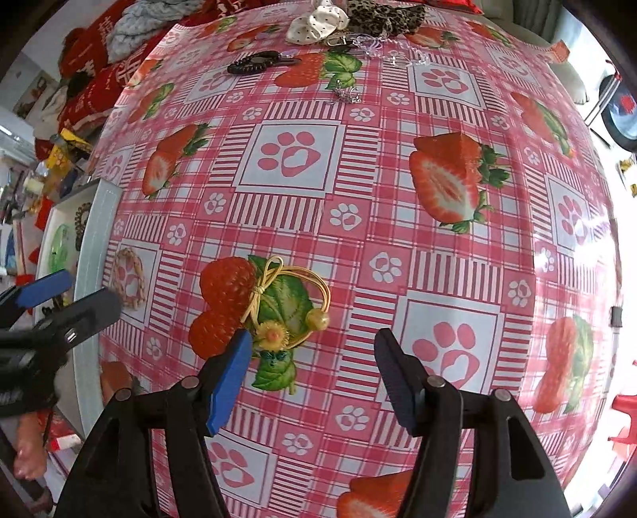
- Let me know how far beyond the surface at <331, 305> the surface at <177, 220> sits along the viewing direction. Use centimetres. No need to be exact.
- Around 3 centimetres, I think.
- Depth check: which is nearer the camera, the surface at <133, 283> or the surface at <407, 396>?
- The surface at <407, 396> is nearer the lens.
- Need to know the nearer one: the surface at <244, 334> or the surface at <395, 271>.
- Closer: the surface at <244, 334>
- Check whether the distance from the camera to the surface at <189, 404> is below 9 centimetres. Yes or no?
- Yes.
